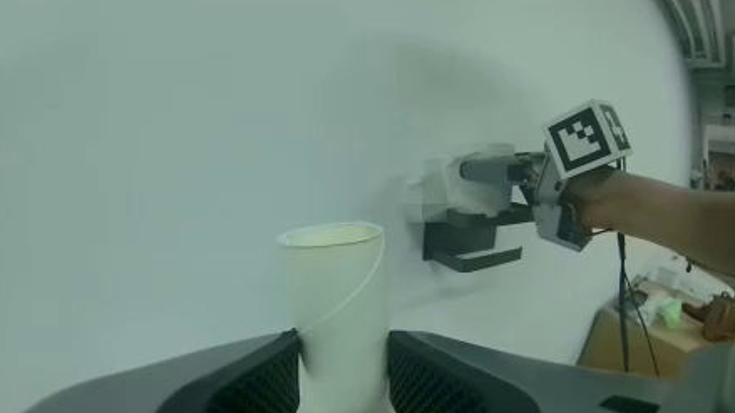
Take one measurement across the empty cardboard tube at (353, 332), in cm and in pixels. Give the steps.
Physical size ≈ 3.5 cm
Endpoints: (300, 336), (387, 331)
Apparent size = √((387 - 300)² + (336 - 331)²) = 87 px
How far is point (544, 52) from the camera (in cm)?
41.6
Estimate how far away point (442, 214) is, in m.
0.37
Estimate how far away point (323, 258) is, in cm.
8.7
